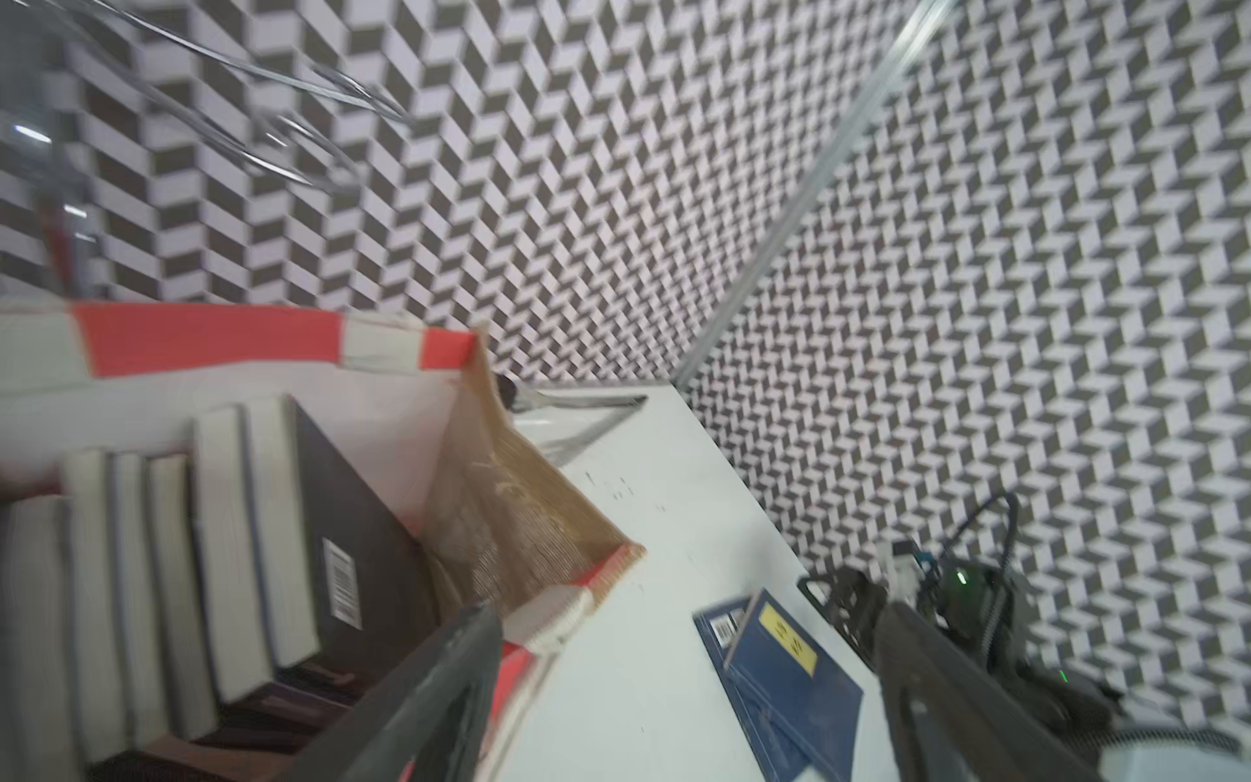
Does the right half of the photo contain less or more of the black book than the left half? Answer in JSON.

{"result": "less"}

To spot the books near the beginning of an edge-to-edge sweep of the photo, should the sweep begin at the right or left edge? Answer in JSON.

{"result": "left"}

